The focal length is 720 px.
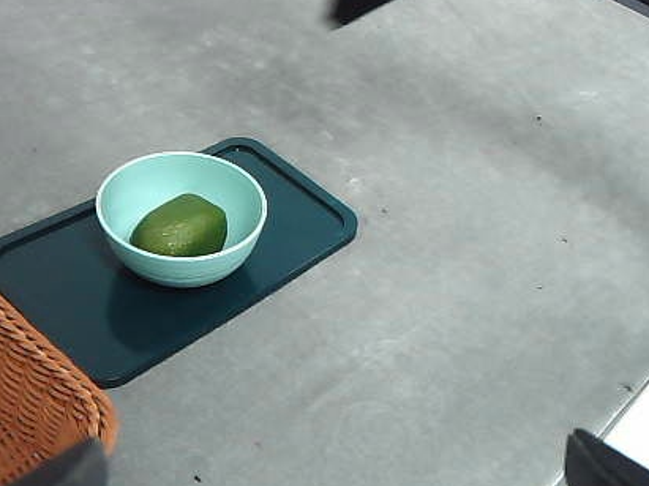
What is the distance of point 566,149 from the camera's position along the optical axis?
0.745 m

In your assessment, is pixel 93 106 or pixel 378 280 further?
pixel 93 106

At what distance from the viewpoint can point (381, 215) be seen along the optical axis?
629 mm

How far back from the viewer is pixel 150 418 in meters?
0.453

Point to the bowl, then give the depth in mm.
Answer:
[182, 269], 496 mm

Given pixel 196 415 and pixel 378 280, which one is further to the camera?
pixel 378 280

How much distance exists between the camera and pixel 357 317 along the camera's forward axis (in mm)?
539

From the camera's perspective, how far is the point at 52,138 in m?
0.644

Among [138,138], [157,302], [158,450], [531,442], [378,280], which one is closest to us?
[158,450]

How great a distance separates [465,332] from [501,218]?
0.149 meters

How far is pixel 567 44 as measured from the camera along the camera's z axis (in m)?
0.914

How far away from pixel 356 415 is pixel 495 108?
436 millimetres

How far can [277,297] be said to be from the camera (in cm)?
54.3

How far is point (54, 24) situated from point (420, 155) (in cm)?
41.1

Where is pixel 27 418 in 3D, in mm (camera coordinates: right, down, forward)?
(-173, 103, 418)

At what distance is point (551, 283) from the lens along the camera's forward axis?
59.5 centimetres

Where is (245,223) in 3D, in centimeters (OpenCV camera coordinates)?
(-6.0, -1.5, 54.5)

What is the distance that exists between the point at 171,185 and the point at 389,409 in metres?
0.242
